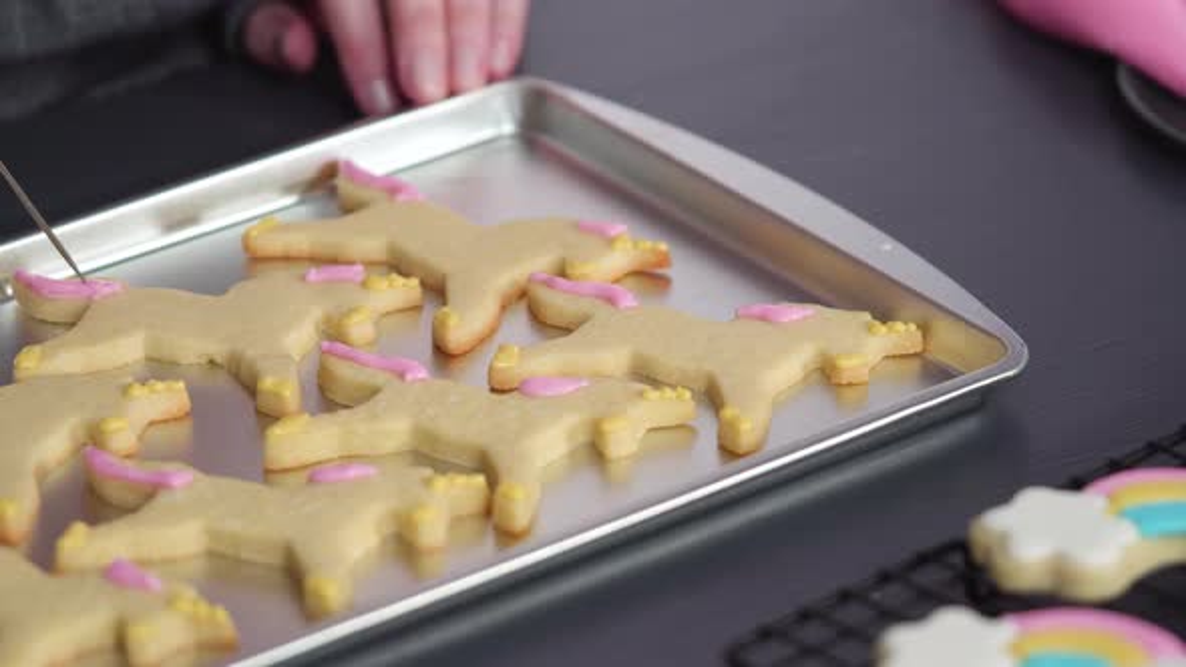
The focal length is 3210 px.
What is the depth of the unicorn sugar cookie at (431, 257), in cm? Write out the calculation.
Edges: (244, 235), (669, 265)
Actual size ~ 11.6 cm
Size in the image = sqrt((669 - 244)**2 + (265 - 235)**2) = 426 px
Depth = focal length * actual size / size in the image = 3210 * 11.6 / 426 = 87.4 cm
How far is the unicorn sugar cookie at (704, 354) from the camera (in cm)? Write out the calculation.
Edges: (527, 302), (924, 346)
Actual size ~ 10.2 cm
Size in the image = sqrt((924 - 527)**2 + (346 - 302)**2) = 399 px
Depth = focal length * actual size / size in the image = 3210 * 10.2 / 399 = 82.1 cm
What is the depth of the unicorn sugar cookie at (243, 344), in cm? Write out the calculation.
Edges: (12, 362), (374, 337)
Actual size ~ 9.6 cm
Size in the image = sqrt((374 - 12)**2 + (362 - 337)**2) = 363 px
Depth = focal length * actual size / size in the image = 3210 * 9.6 / 363 = 84.9 cm
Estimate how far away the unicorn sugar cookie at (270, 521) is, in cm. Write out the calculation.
Edges: (71, 524), (444, 546)
Actual size ~ 8.8 cm
Size in the image = sqrt((444 - 71)**2 + (546 - 524)**2) = 374 px
Depth = focal length * actual size / size in the image = 3210 * 8.8 / 374 = 75.5 cm
